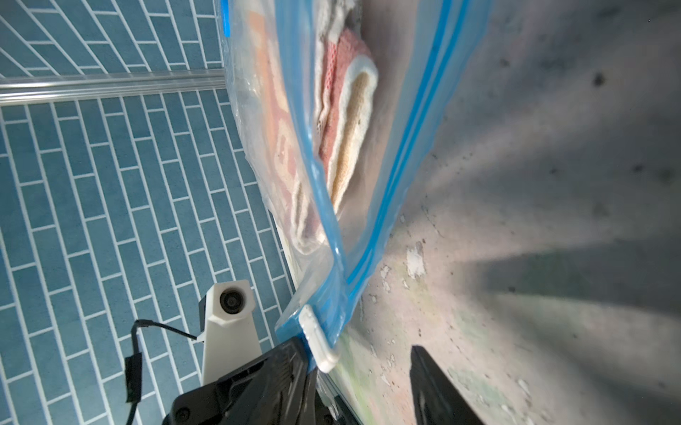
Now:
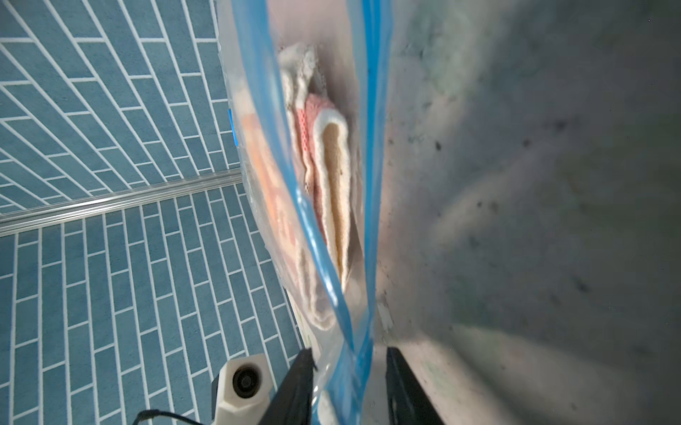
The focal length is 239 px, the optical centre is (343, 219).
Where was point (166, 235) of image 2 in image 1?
[135, 140]
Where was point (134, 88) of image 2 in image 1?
out of view
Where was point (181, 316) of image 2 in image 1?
[161, 230]
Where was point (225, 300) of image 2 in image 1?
[207, 219]
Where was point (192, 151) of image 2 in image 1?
[160, 36]
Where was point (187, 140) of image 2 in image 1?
[154, 19]
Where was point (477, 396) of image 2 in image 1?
[522, 351]
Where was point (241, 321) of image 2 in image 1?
[225, 241]
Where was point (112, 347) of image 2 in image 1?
[87, 254]
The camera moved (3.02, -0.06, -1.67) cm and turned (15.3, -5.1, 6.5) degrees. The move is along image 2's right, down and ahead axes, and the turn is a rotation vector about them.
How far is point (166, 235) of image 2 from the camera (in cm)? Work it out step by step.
Same point in image 1: (135, 140)
Lens distortion: small
Corrected for the turn = (135, 140) rotated by (-15.3, 5.1, -6.5) degrees = (173, 229)
Shift in x = 173 − 166 = 7 px, too small to triangulate
Depth ≈ 64.2 cm
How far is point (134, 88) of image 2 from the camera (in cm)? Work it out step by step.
Same point in image 1: out of view, so can't triangulate
Depth ≈ 45.1 cm
